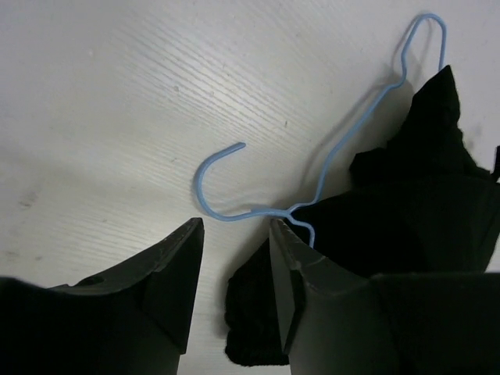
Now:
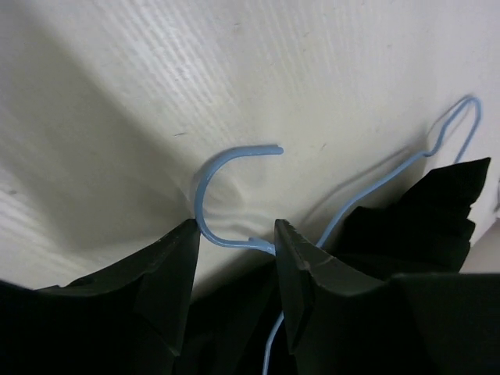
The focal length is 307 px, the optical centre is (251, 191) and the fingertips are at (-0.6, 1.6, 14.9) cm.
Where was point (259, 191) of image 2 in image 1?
[250, 174]
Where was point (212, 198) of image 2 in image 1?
[213, 191]
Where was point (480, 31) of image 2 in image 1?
out of view
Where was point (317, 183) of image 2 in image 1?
[297, 151]
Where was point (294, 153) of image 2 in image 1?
[263, 138]
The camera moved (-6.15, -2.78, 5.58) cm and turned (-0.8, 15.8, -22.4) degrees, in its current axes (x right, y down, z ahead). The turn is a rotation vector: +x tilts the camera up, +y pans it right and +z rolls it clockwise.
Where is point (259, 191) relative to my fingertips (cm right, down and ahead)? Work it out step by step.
In image 1: (250, 174)
Lens distortion: small
Without the rotation = (250, 174) rotated by (0.8, -15.8, 22.4) degrees = (173, 153)
Disparity in x = 173 − 259 = -86 px
Pixels from centre = 173 − 251 = -78 px
Depth = (focal length × move right − pixels from centre × move ahead) / disparity = (307 × (-6.15) − (-78) × 5.58) / (-86) = (-1888.05 − (-435.24)) / (-86) = -1452.81 / (-86) = 16.9 cm
Right of the camera = (x − centre x) × depth / focal length = (259 − 251) × 16.9 / 307 = 0.4 cm
Down from the camera = (y − centre y) × depth / focal length = (191 − 191) × 16.9 / 307 = 0.0 cm
From the fingertips = (right, down, depth) − fingertips = (0.4, 0.0, 16.9) − (-0.6, 1.6, 14.9) = (1.0, -1.6, 2.0) cm
Would the fingertips close on that exact spot? no
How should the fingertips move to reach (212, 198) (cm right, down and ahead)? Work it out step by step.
In image 1: (213, 191)
Lens distortion: small
Without the rotation = (213, 191) rotated by (0.8, -15.8, 22.4) degrees = (128, 154)
Disparity in x = 128 − 212 = -84 px
Pixels from centre = 128 − 251 = -123 px
Depth = (focal length × move right − pixels from centre × move ahead) / disparity = (307 × (-6.15) − (-123) × 5.58) / (-84) = (-1888.05 − (-686.34)) / (-84) = -1201.71 / (-84) = 14.3 cm
Right of the camera = (x − centre x) × depth / focal length = (212 − 251) × 14.3 / 307 = -1.8 cm
Down from the camera = (y − centre y) × depth / focal length = (198 − 191) × 14.3 / 307 = 0.3 cm
From the fingertips = (right, down, depth) − fingertips = (-1.8, 0.3, 14.3) − (-0.6, 1.6, 14.9) = (-1.2, -1.3, -0.6) cm
Would the fingertips close on that exact spot? maybe
